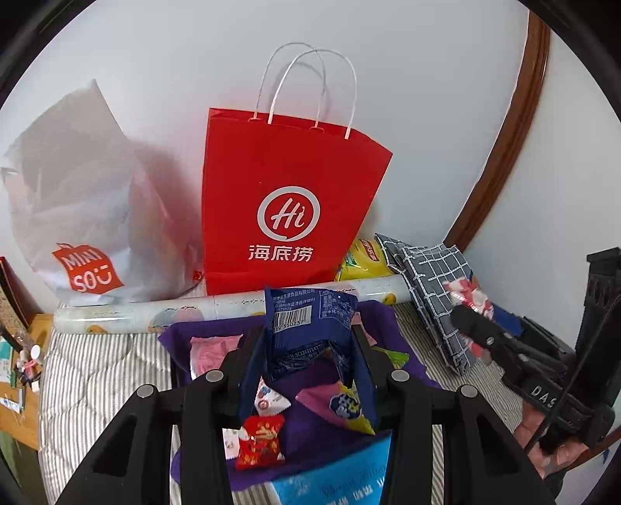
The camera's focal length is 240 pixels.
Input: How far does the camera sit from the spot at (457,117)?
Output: around 36.5 cm
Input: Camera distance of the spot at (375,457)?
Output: around 18.2 cm
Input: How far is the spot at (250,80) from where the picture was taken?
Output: around 24.6 cm
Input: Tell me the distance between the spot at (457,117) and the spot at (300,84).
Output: around 35.8 cm
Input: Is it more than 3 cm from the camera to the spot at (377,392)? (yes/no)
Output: yes
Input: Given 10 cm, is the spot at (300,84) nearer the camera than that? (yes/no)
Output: no
